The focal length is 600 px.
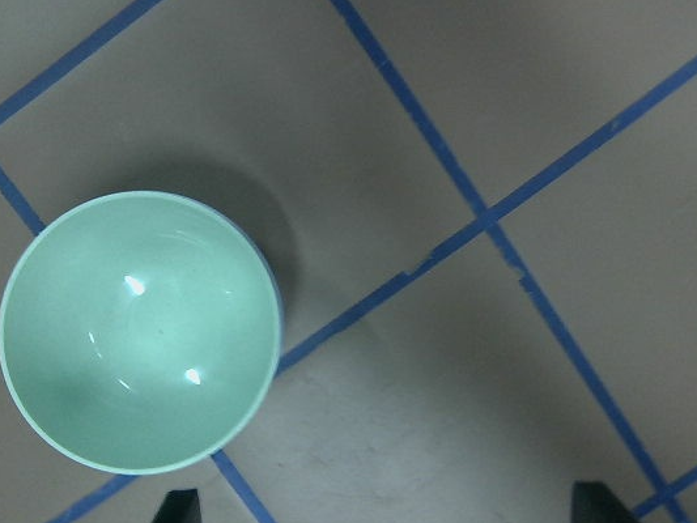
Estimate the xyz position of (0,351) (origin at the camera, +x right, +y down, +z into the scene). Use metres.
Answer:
(-0.196, 0.050, 0.335)

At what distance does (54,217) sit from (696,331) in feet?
1.513

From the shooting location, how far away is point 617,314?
17.40 inches

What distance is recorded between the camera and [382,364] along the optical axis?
43.1cm

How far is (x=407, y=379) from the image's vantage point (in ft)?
1.424

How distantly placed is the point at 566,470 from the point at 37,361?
371mm

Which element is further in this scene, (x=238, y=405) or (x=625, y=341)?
(x=625, y=341)

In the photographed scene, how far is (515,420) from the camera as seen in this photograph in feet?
1.451

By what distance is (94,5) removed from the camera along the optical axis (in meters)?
0.393

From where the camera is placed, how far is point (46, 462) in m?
0.428

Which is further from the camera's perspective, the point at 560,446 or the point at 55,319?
the point at 560,446

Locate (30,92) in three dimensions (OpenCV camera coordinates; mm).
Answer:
(-208, -111, 395)

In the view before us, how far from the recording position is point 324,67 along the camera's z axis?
1.336 feet

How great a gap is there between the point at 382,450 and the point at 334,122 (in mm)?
238

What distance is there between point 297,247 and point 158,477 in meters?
0.196

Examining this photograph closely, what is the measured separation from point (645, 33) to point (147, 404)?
1.364 ft

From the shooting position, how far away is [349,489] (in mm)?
445

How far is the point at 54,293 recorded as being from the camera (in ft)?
1.178

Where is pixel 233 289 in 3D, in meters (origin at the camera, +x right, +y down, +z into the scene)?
(-0.074, 0.018, 0.388)

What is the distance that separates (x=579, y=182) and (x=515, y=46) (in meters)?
0.103

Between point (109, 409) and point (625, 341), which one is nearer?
point (109, 409)
